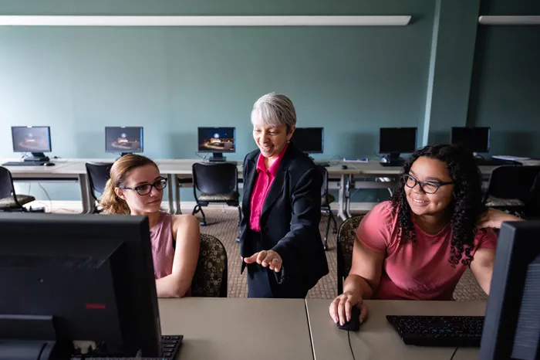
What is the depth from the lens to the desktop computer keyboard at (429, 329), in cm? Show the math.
Edge pixels: (387, 321), (484, 322)
Real size parallel to the image plane ≈ 27.7 cm
Apparent size = √((484 - 387)² + (322 - 321)²) = 97 px
Focal length ≈ 330 px
Depth = focal length × real size / apparent size = 330 × 27.7 / 97 = 94.2 cm
